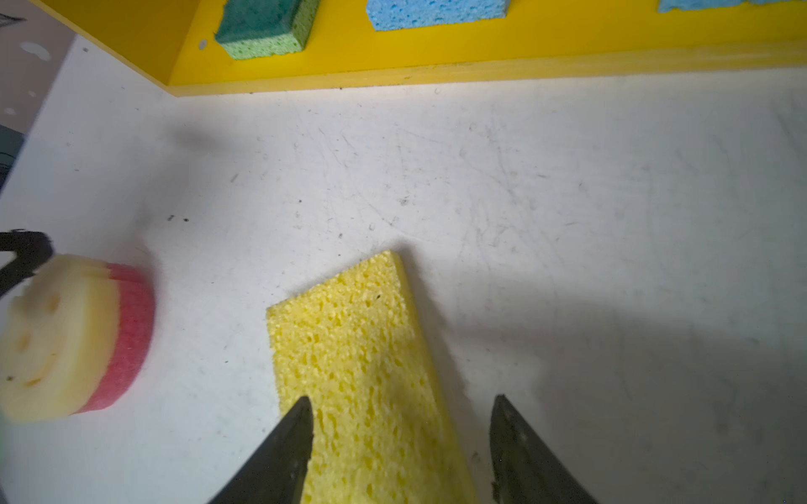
Question: If the photo were mistakenly rotated 180 degrees and then flipped left-to-right, which side of centre would the green sponge @ (265,27) be on, right or left?
Answer: left

Question: Does the green sponge @ (265,27) lie within pixel columns 0 to width / 2?
Answer: yes

